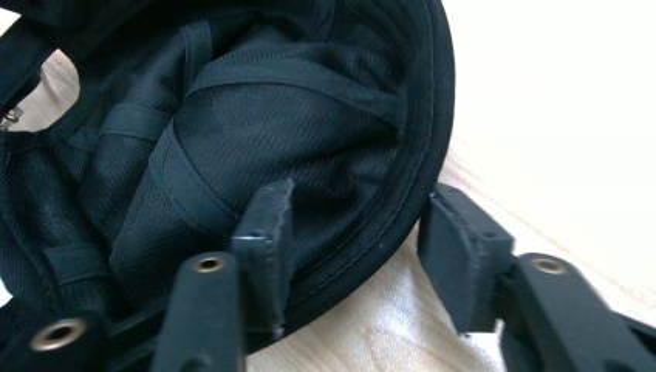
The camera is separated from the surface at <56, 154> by 152 mm.
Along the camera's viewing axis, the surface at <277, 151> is 97 mm out.
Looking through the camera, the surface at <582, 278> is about 62 mm away.
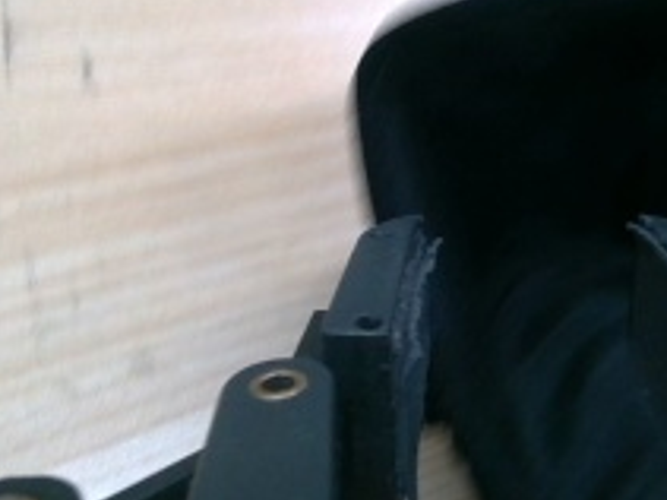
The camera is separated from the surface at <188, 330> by 176 mm.
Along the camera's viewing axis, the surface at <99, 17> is 232 mm out.
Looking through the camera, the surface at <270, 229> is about 193 mm away.
